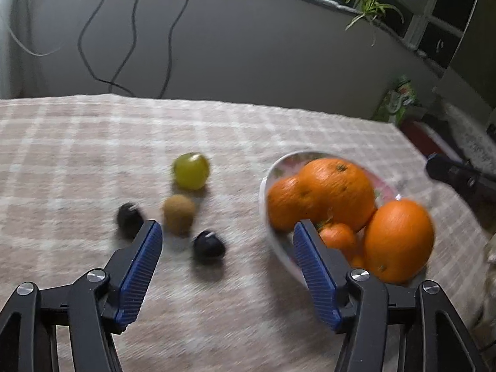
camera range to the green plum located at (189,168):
0.213 m
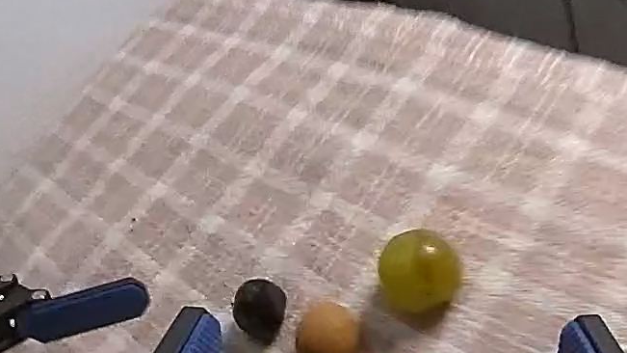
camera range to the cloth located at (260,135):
0.331 m
